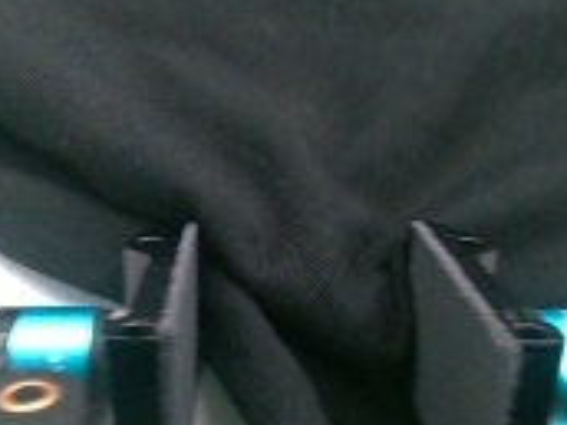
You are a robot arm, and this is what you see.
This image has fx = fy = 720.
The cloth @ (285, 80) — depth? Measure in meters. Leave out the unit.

0.135

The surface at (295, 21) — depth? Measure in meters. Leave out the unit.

0.145

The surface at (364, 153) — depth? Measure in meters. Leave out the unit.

0.129

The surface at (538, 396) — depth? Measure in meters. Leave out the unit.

0.076

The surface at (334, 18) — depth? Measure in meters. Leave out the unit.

0.148

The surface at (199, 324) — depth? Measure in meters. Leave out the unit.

0.103

